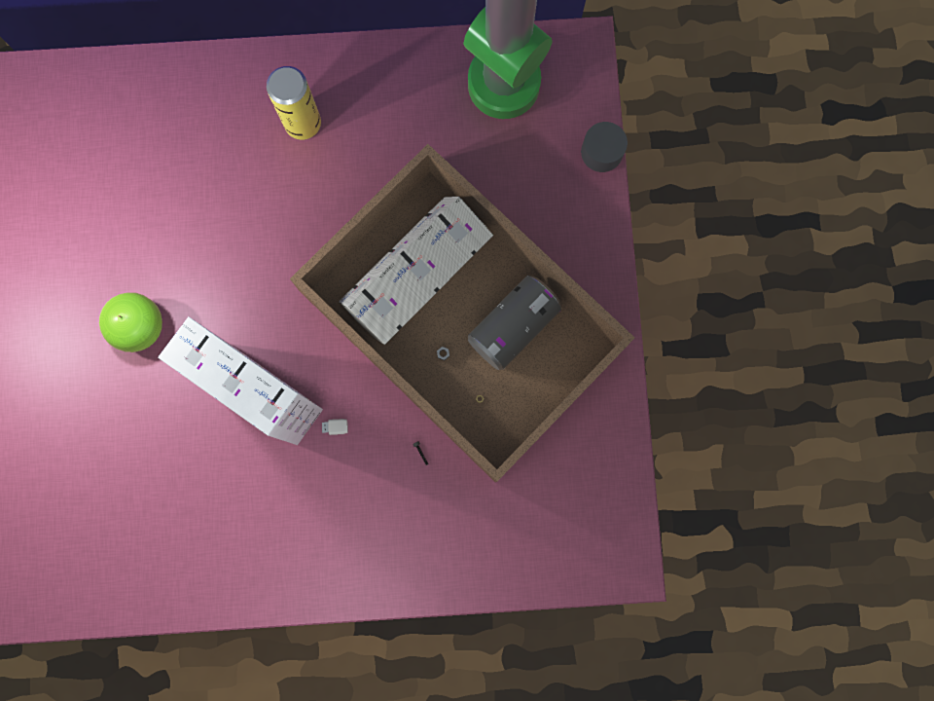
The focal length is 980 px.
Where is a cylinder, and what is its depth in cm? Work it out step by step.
Position in the image: (603, 146)
Endpoints: (596, 171), (612, 123)
Span in pixels = sqrt((612 - 596)^2 + (171 - 123)^2) = 51 px
True span ≈ 6.9 cm
Distance = focal length * true span / span in pixels = 980 * 6.9 / 51 = 132.6 cm
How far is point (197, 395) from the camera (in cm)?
134.1
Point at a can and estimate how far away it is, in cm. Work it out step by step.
Position in the image: (515, 322)
Endpoints: (481, 356), (548, 288)
Span in pixels = sqrt((548 - 481)^2 + (356 - 288)^2) = 95 px
True span ≈ 12.6 cm
Distance = focal length * true span / span in pixels = 980 * 12.6 / 95 = 130.0 cm
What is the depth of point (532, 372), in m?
1.344
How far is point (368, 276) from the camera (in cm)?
131.2
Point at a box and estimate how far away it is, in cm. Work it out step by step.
Position in the image: (415, 268)
Endpoints: (360, 323), (472, 212)
Span in pixels = sqrt((472 - 360)^2 + (323 - 212)^2) = 158 px
True span ≈ 20.8 cm
Distance = focal length * true span / span in pixels = 980 * 20.8 / 158 = 129.0 cm
